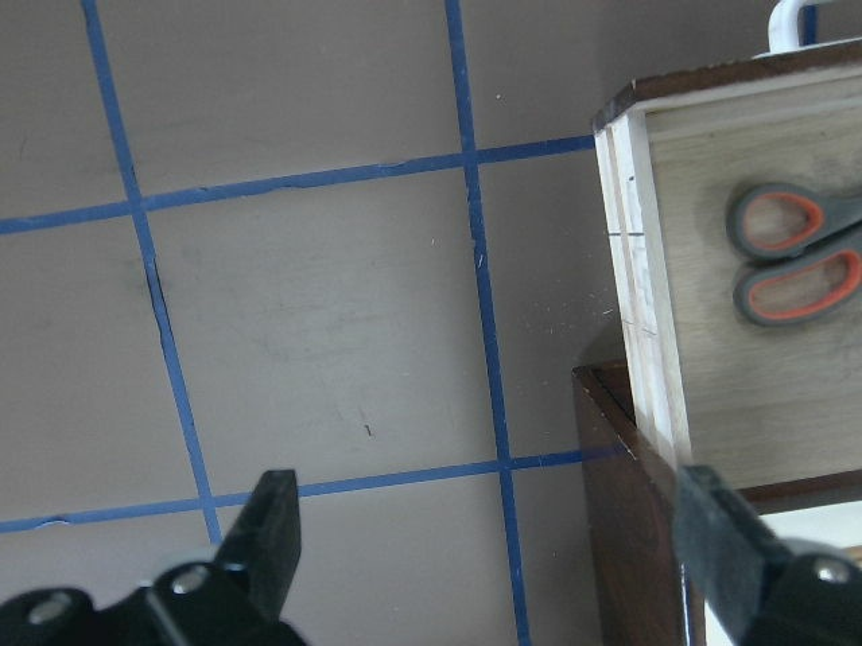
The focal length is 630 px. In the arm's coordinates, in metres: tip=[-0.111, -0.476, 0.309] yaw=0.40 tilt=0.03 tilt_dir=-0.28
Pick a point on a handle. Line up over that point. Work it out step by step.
Handle: at (791, 292)
Spot straight below the gripper: (455, 280)
Error right in the picture ~ 0.178 m
Error up in the picture ~ 0.010 m
Picture right, in the arm's axes = (cos(yaw), sin(yaw)) = (cos(0.40), sin(0.40)) = (0.921, 0.389)
Picture up, in the arm's axes = (-sin(yaw), cos(yaw)) = (-0.389, 0.921)
Move = error right * picture right + error up * picture up = 0.178 * (0.921, 0.389) + 0.010 * (-0.389, 0.921) = (0.160, 0.078) m
Target = tip + move = (-0.111, -0.476) + (0.160, 0.078) = (0.049, -0.398) m
Distance to move = sqrt(0.160**2 + 0.078**2) = 0.178 m
Lined up to begin with (within 0.02 m)? 0.178 >= 0.02, so no
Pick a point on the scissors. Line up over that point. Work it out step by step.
Scissors: at (795, 228)
Spot straight below the gripper: (455, 280)
Error right in the picture ~ 0.179 m
Error up in the picture ~ 0.044 m
Picture right, in the arm's axes = (cos(yaw), sin(yaw)) = (cos(0.40), sin(0.40)) = (0.921, 0.389)
Picture up, in the arm's axes = (-sin(yaw), cos(yaw)) = (-0.389, 0.921)
Move = error right * picture right + error up * picture up = 0.179 * (0.921, 0.389) + 0.044 * (-0.389, 0.921) = (0.148, 0.110) m
Target = tip + move = (-0.111, -0.476) + (0.148, 0.110) = (0.037, -0.366) m
Distance to move = sqrt(0.148**2 + 0.110**2) = 0.184 m
Lined up to begin with (within 0.02 m)? 0.184 >= 0.02, so no
